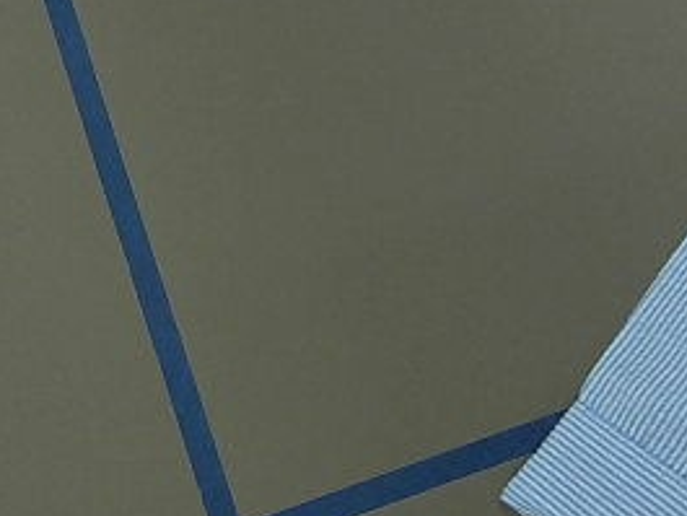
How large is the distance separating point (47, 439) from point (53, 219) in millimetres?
79

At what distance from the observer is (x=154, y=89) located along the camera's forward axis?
1.458 ft

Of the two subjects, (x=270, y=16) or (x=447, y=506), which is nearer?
(x=447, y=506)

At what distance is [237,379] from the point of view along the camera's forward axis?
1.393 feet

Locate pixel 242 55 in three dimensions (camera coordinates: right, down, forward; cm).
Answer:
(-3.8, -7.5, 44.6)

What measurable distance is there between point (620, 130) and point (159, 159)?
0.17 meters

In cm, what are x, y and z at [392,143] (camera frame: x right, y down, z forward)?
(1.8, -4.2, 43.8)

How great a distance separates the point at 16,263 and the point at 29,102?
0.06m

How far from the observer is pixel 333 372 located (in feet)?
1.39

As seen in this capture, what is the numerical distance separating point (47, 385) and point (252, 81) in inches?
5.20

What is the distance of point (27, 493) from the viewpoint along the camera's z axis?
0.42 metres

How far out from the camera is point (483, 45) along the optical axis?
0.44 metres

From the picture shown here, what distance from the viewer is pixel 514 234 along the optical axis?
1.414 ft

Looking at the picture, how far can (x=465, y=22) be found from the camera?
0.45m

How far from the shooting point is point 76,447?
422 mm

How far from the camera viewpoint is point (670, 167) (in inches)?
17.09

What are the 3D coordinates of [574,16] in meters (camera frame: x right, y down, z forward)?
(0.085, -0.089, 0.445)

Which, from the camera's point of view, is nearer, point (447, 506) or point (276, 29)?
point (447, 506)

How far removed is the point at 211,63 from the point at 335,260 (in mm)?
88

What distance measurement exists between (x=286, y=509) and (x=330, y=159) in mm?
124
